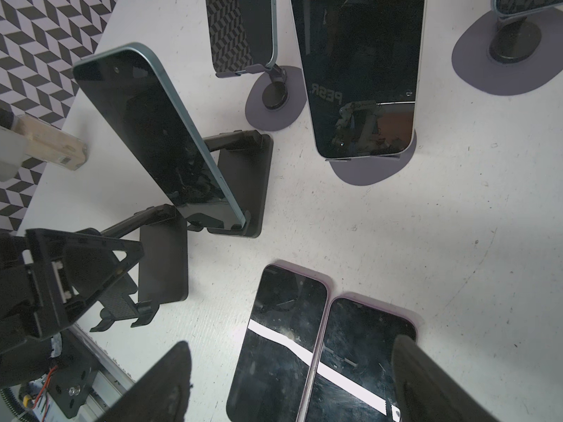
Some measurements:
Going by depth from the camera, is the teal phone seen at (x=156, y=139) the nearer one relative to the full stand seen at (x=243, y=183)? yes
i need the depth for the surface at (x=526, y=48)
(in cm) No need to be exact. 20
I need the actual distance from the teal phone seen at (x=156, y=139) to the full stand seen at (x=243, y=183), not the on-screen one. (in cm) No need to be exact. 11
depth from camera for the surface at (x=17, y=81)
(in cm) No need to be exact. 45
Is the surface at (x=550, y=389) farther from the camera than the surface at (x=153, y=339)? no
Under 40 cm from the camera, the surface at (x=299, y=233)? yes
